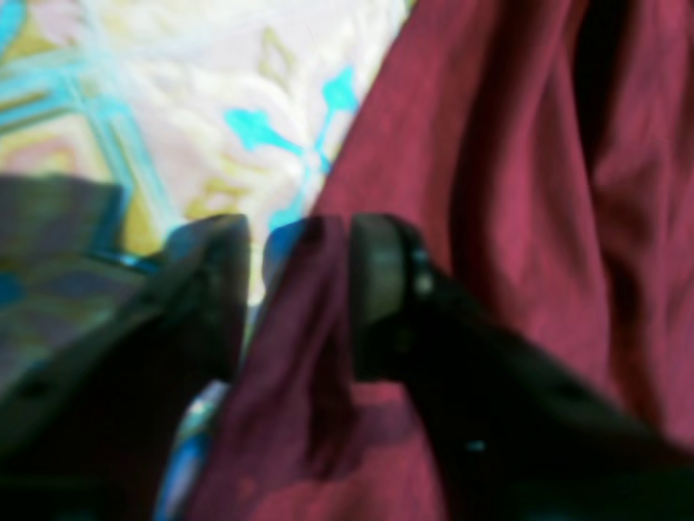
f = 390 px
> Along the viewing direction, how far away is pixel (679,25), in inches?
approx. 7.9 inches
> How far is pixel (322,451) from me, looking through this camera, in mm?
approx. 131 millimetres
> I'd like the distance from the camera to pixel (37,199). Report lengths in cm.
approx. 8.7 centimetres
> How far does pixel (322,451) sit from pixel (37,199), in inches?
approx. 4.4 inches
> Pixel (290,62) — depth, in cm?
approx. 11.2 centimetres
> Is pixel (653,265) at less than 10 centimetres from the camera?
no
